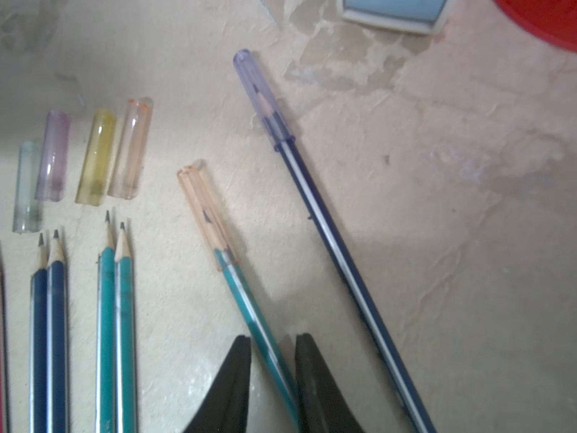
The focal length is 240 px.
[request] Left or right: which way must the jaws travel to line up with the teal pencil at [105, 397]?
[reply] left
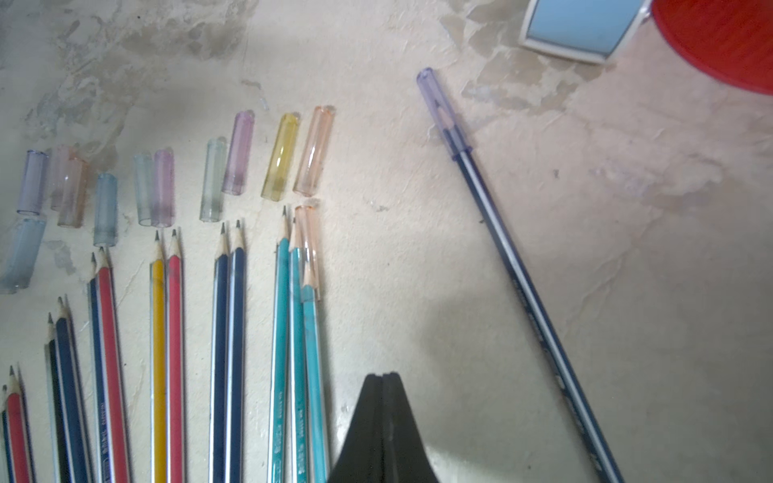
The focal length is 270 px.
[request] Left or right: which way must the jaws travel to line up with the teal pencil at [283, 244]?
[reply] left
